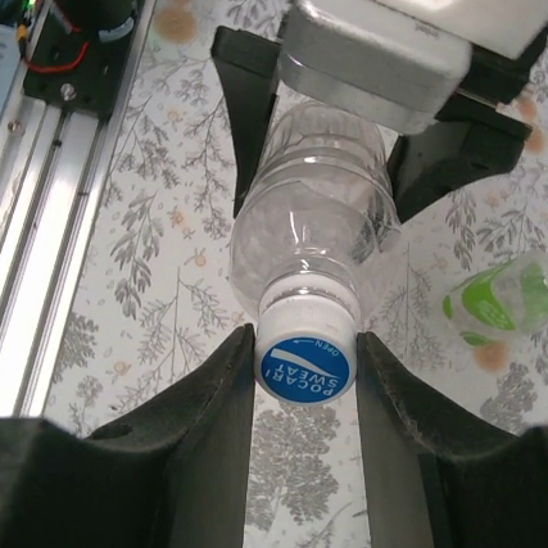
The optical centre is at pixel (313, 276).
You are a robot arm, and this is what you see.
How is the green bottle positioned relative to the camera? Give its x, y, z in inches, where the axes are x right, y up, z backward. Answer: 5.9, -0.8, -15.4
